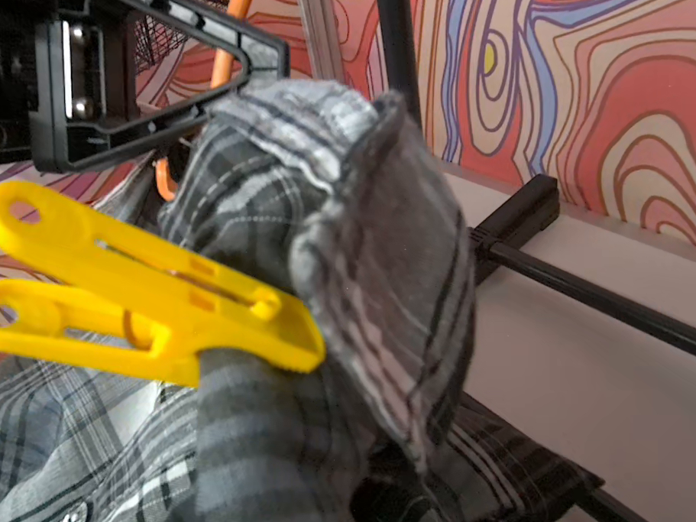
Find the difference in distance from the camera, the surface at 460,121 versus the surface at 146,293. 26.2in
Which has the lower depth value, the surface at 490,235 or the surface at 67,416? The surface at 67,416
Give me the depth of the surface at 548,491. 10.6in
Estimate how far from the lens the surface at 203,154 is. 4.4in
From where this photo was taken, how far away is the surface at 245,374? 3.2in
What is the distance between the surface at 460,121 and the surface at 67,416, measured point to point? 25.8in
